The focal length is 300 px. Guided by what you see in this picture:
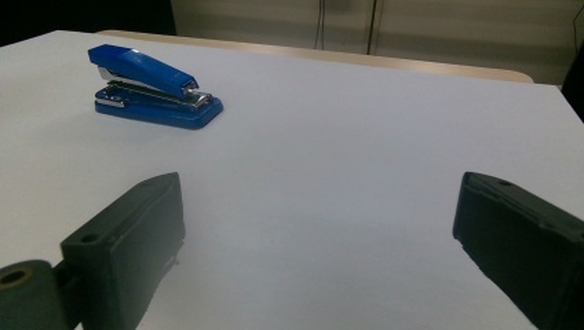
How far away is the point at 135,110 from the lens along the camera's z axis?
0.290 meters

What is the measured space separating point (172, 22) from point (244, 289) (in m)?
1.396

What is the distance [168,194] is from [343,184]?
0.151 metres

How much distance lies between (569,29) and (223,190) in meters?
1.543

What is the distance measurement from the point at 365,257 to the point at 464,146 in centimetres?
14.7

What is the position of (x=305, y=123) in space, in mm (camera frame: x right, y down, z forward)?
(13, -40, 282)

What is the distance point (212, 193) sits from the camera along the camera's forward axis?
0.211m

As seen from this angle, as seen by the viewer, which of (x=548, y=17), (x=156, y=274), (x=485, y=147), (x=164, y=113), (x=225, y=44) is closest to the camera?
(x=156, y=274)

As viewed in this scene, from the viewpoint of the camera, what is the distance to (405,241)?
0.579 feet

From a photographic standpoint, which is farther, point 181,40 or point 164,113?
point 181,40

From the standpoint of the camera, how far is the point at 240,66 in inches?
15.63

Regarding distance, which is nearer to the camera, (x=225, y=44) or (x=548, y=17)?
(x=225, y=44)

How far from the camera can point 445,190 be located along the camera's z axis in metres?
0.209

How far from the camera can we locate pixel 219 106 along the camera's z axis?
0.299 m

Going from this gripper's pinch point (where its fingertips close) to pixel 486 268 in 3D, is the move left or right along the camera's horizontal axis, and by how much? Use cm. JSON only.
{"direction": "right", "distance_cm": 4.4}

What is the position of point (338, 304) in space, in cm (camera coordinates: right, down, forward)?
(2.4, 6.9, 14.8)

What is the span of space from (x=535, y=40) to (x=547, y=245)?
5.063 ft

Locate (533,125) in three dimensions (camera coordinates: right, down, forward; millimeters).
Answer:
(222, -36, 270)

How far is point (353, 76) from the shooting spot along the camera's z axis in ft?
1.197

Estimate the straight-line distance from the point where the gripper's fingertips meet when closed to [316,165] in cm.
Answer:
12.1

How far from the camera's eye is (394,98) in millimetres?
318

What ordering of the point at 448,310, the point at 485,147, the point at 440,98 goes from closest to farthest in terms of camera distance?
1. the point at 448,310
2. the point at 485,147
3. the point at 440,98

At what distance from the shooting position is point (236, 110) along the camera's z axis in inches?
11.97

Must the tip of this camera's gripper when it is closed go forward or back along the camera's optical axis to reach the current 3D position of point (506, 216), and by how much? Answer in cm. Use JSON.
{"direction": "back", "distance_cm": 3.9}

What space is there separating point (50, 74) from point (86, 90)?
0.298ft

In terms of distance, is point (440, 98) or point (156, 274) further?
point (440, 98)

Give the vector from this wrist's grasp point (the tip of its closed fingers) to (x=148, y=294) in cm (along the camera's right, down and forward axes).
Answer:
(-4.2, 2.2, -4.3)
